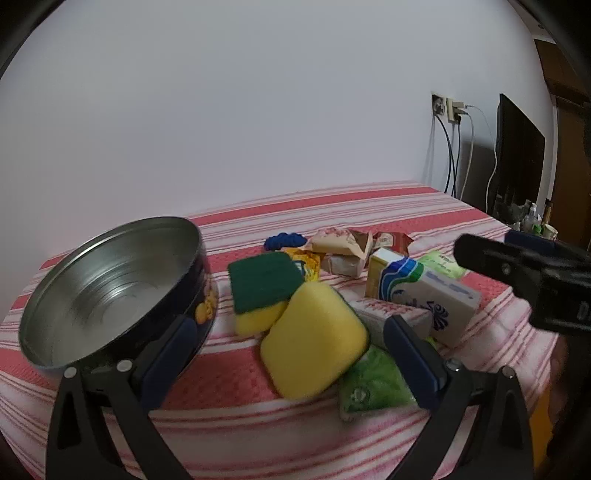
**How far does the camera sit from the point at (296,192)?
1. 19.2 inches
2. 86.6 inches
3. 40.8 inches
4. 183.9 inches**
1.

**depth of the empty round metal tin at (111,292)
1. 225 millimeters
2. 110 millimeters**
1.

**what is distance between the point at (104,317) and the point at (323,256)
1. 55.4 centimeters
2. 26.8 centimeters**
2.

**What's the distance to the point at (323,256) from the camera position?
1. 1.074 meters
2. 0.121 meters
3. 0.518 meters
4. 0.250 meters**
4.

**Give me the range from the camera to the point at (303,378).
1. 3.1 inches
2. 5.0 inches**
2.

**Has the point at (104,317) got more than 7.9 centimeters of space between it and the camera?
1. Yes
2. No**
1.

